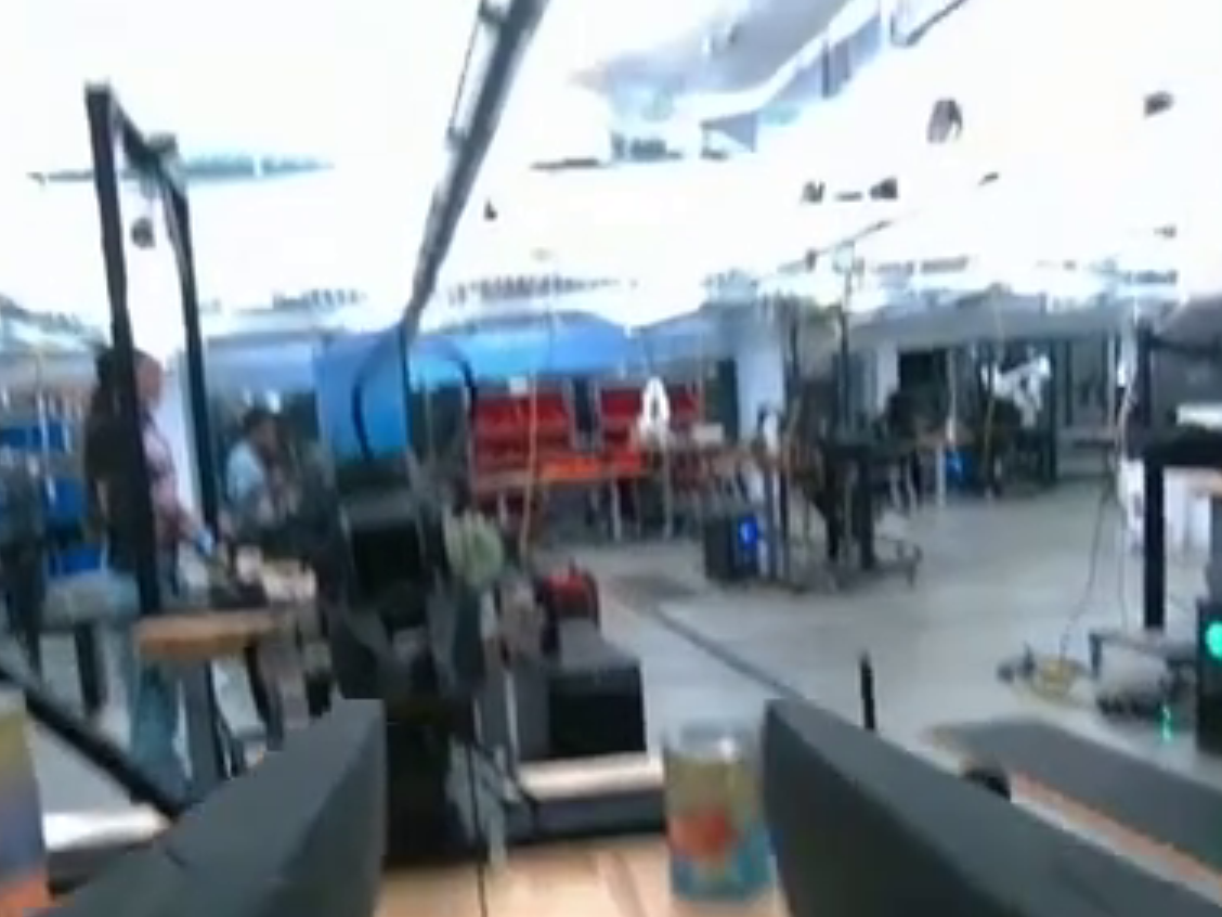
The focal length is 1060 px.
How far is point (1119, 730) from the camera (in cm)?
393.7
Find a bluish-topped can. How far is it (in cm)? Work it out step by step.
Location: (719, 837)
Edge pixels: (713, 728), (722, 897)
Span in pixels = sqrt((722 - 713)^2 + (897 - 728)^2) = 169 px
Physical span: about 11.0 cm
Distance from the camera = focal length * physical span / span in pixels = 1060 * 11.0 / 169 = 69.0 cm
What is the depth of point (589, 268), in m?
5.497
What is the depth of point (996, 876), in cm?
6.9
